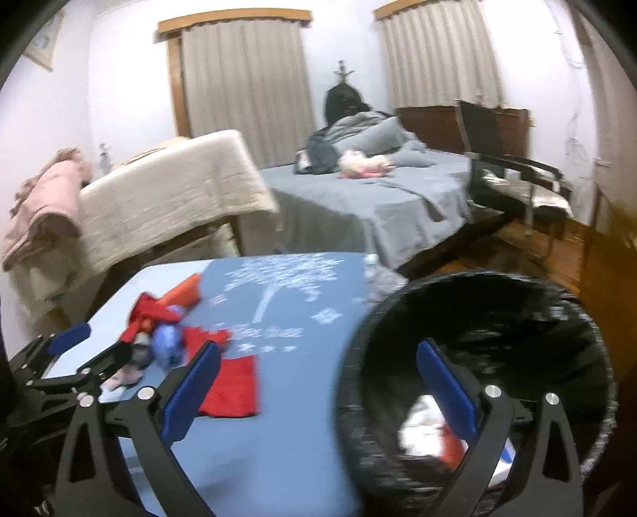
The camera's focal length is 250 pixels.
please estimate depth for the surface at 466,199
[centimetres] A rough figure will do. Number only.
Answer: 110
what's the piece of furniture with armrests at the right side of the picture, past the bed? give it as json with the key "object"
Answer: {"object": "chair"}
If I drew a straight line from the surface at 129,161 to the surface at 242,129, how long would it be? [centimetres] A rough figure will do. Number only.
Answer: 201
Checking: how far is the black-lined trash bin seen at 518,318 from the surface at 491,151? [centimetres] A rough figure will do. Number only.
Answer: 124
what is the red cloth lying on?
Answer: the blue table with a white tree design
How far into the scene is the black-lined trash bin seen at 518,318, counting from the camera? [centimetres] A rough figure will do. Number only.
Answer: 27
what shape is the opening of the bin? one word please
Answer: round
